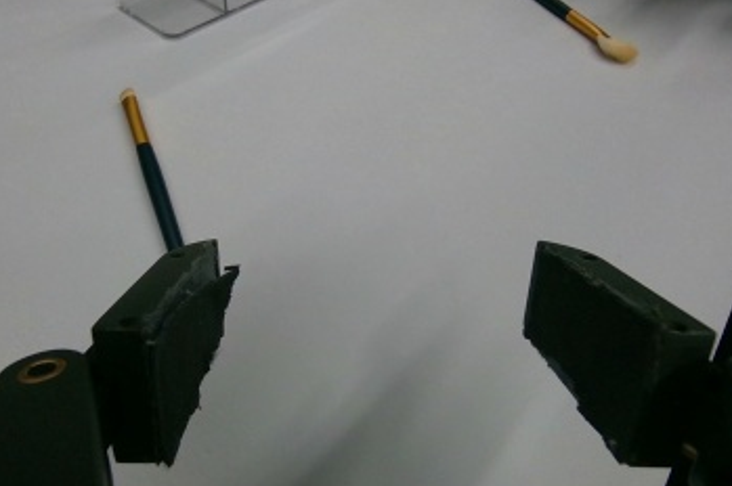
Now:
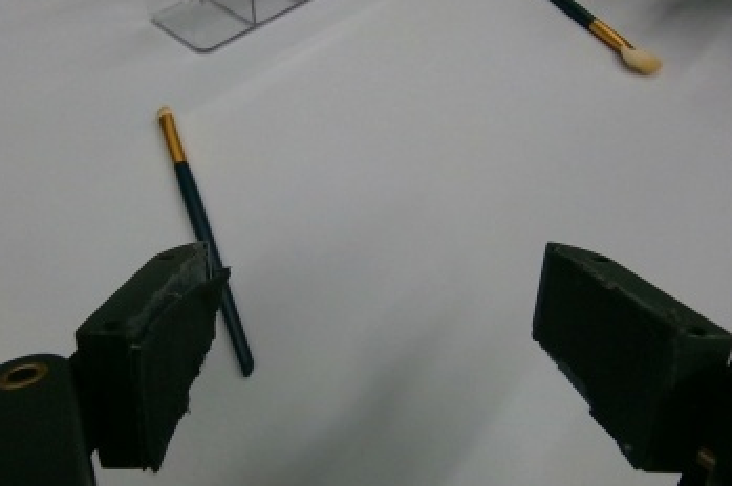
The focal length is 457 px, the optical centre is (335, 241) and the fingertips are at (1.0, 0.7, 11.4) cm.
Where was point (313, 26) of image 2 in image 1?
[286, 14]
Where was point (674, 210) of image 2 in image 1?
[656, 198]
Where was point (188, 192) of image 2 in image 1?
[151, 174]
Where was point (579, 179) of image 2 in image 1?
[562, 167]
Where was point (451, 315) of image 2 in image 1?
[447, 316]
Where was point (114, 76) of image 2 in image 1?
[77, 60]
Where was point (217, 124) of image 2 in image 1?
[184, 108]
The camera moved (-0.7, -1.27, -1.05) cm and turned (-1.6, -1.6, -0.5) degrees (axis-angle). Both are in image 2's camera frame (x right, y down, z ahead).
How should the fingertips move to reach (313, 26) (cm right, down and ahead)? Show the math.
Match in image 1: (286, 14)
Lens distortion: small
Corrected for the turn = (286, 14) rotated by (1.6, 1.6, 0.5) degrees = (300, -2)
Parallax in y = -2 - 26 = -28 px
Pixels from centre = -2 - 241 = -243 px
Depth = (focal length * move down - pixels from centre * move ahead) / parallax = (457 * (-1.27) - (-243) * (-1.05)) / (-28) = (-580.39 - 255.15) / (-28) = -835.54 / (-28) = 29.8 cm
Right of the camera ~ -1.5 cm
Down from the camera ~ -14.2 cm
From the fingertips = (right, down, depth) - fingertips = (-1.5, -14.2, 29.8) - (1.0, 0.7, 11.4) = (-2.5, -14.9, 18.4) cm
Between the fingers? no
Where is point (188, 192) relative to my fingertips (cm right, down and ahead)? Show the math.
Match in image 1: (151, 174)
Lens distortion: small
Corrected for the turn = (151, 174) rotated by (1.6, 1.6, 0.5) degrees = (166, 160)
Parallax in y = 160 - 192 = -32 px
Pixels from centre = 160 - 241 = -81 px
Depth = (focal length * move down - pixels from centre * move ahead) / parallax = (457 * (-1.27) - (-81) * (-1.05)) / (-32) = (-580.39 - 85.05) / (-32) = -665.44 / (-32) = 20.8 cm
Right of the camera = (x - centre x) * depth / focal length = (188 - 335) * 20.8 / 457 = -6.7 cm
Down from the camera = (y - centre y) * depth / focal length = (192 - 241) * 20.8 / 457 = -2.2 cm
From the fingertips = (right, down, depth) - fingertips = (-6.7, -2.2, 20.8) - (1.0, 0.7, 11.4) = (-7.7, -2.9, 9.4) cm
Between the fingers? no
